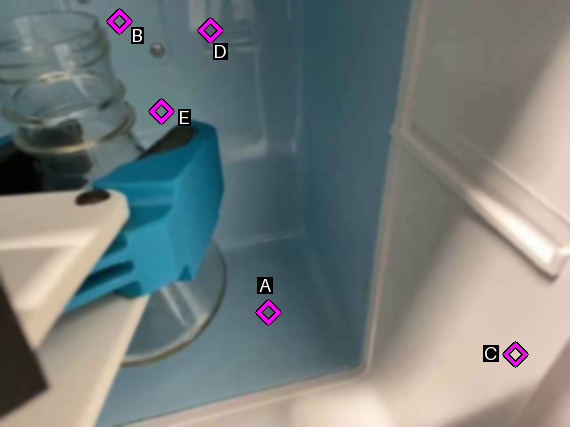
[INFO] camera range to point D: 231 mm
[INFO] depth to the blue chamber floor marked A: 265 mm
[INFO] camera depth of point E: 250 mm
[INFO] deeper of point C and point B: point B
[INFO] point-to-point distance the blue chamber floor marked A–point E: 150 mm
